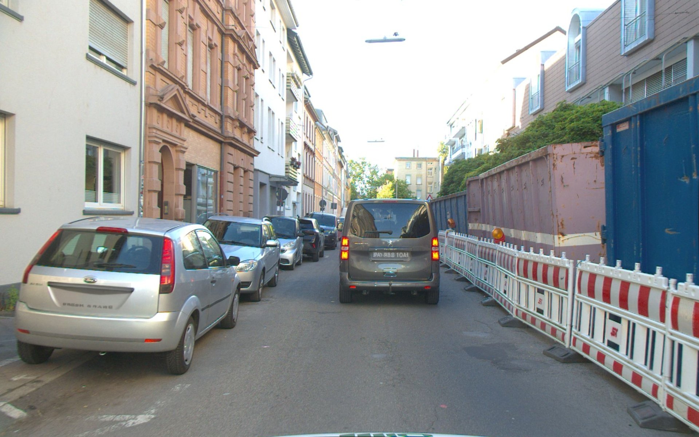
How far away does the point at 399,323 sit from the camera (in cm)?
878

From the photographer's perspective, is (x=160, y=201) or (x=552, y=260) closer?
(x=552, y=260)

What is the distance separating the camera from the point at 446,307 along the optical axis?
10.7m

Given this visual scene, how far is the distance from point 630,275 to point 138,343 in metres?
4.60

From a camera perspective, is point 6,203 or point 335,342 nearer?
point 335,342

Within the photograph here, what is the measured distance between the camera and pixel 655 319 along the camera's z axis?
5024 millimetres

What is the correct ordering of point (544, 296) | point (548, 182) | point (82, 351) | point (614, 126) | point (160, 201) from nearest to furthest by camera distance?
point (82, 351) → point (614, 126) → point (544, 296) → point (548, 182) → point (160, 201)

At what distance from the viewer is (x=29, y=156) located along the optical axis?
9.54m

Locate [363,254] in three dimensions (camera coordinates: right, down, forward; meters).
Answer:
(0.15, 0.64, 10.14)

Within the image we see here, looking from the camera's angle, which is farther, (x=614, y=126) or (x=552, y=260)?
(x=552, y=260)

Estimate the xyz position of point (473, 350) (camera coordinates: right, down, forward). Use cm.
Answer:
(141, 155, 705)

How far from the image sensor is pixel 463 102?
67.6 meters

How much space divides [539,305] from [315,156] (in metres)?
52.2

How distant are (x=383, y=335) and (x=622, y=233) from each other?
326 centimetres

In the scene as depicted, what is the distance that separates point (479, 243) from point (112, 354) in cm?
926

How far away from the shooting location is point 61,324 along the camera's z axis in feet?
17.3

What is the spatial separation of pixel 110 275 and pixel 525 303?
5.79 m

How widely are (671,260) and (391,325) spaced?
4.37 m

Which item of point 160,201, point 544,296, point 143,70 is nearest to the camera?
point 544,296

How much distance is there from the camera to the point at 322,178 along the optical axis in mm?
68306

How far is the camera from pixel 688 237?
4752mm

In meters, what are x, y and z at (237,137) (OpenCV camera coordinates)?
(-4.55, -2.85, 22.65)

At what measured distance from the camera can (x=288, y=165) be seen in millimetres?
38141
